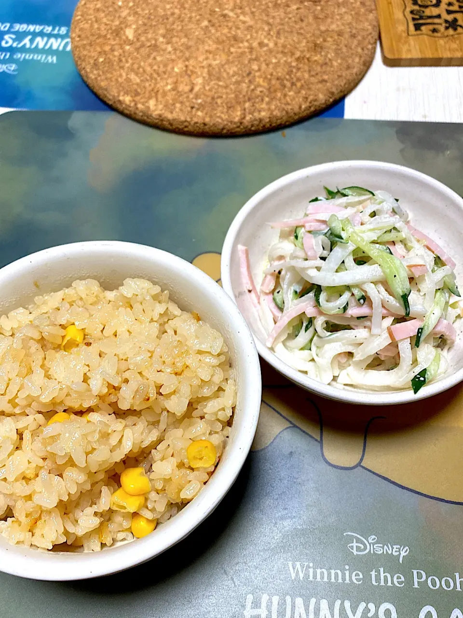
depth from camera for pixel (149, 399)
Round it.
=> about 27 cm
Please give distance of the pink ham piece at pixel (414, 328) from the cucumber strip at pixel (386, 266). Round it.
=> about 3 cm
What's the range from the camera to the cucumber strip at pixel (386, 266)? Round it.
=> about 31 cm
Can you tell if the pink ham piece at pixel (414, 328) is more than 60 cm away from the camera?
=> no
Estimate the distance from the camera to pixel (46, 186). Round it.
=> about 40 cm
